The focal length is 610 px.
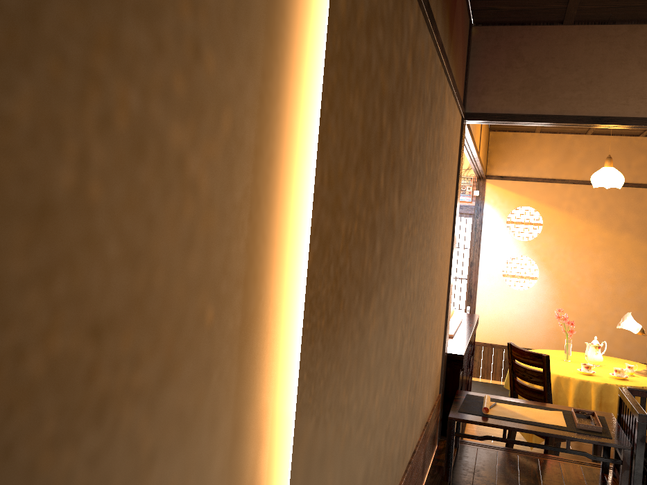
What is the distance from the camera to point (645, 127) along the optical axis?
11.6 ft

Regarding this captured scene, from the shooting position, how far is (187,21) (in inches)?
28.0

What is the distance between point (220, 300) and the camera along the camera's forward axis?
88cm

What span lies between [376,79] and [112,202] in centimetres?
95

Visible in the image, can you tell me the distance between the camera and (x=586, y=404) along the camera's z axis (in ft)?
15.6

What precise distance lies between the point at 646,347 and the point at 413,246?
597 centimetres

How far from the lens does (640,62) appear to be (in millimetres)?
3507

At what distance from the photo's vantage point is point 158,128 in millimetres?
674

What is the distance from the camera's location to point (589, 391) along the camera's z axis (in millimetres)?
4731

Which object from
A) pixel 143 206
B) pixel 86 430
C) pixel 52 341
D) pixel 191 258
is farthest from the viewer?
pixel 191 258

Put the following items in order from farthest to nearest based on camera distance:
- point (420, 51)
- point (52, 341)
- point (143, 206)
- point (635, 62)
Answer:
point (635, 62) → point (420, 51) → point (143, 206) → point (52, 341)

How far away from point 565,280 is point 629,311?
2.52ft

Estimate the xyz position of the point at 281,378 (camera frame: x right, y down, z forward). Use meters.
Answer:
(-0.08, 0.26, 1.18)

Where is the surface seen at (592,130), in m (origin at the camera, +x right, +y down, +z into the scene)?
(3.04, -1.27, 6.88)

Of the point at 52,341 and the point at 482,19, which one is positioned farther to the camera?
the point at 482,19

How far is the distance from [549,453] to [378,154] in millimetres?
3485

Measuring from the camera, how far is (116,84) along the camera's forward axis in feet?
1.95

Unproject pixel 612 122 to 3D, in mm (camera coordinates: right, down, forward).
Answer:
(1687, -702, 3545)

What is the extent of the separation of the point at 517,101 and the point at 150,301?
11.3 ft

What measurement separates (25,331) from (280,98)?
2.09 ft

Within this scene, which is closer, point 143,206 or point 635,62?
point 143,206

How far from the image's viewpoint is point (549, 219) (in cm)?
731

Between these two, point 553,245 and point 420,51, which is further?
point 553,245
